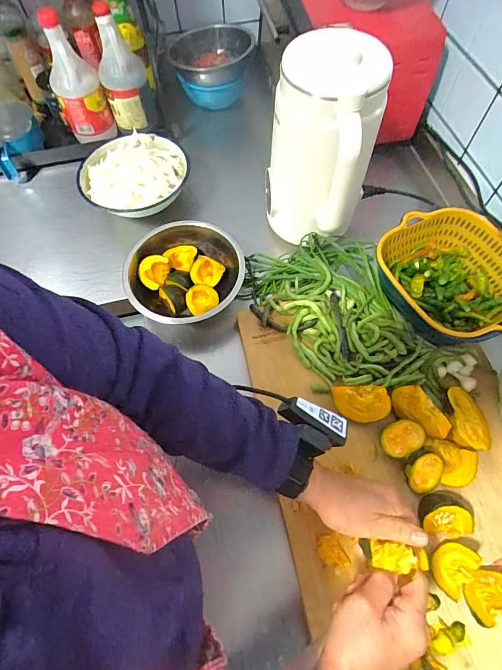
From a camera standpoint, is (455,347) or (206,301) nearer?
(455,347)

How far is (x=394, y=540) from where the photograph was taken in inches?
13.35

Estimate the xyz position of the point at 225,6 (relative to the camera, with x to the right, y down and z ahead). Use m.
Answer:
(-0.067, -0.855, 0.957)

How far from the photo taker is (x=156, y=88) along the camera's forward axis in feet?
2.596

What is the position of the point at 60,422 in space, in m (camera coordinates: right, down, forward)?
(-0.100, 0.046, 0.192)

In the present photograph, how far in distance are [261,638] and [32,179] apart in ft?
2.977

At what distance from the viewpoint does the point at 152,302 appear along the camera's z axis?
1.997ft

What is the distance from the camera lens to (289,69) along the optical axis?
1.487 feet

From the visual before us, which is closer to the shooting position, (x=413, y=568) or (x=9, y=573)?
(x=9, y=573)

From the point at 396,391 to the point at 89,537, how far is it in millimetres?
413

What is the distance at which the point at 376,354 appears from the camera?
51.4cm

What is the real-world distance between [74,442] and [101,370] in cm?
7.5

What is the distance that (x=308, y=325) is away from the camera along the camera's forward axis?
0.559 m

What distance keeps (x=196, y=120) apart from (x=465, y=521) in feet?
3.026

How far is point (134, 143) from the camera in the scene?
699 mm

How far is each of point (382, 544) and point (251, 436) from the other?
0.157 metres

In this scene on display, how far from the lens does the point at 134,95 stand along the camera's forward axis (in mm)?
720

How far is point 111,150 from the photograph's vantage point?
2.220 feet

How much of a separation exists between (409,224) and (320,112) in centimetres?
21.5

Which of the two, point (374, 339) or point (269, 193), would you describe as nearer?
point (374, 339)

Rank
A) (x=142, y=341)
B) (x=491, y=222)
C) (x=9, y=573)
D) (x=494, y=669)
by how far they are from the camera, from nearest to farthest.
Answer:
(x=9, y=573)
(x=142, y=341)
(x=494, y=669)
(x=491, y=222)

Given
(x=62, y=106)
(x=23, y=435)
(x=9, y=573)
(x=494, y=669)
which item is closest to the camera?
(x=9, y=573)

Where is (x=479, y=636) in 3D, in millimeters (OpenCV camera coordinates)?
(251, 330, 403)
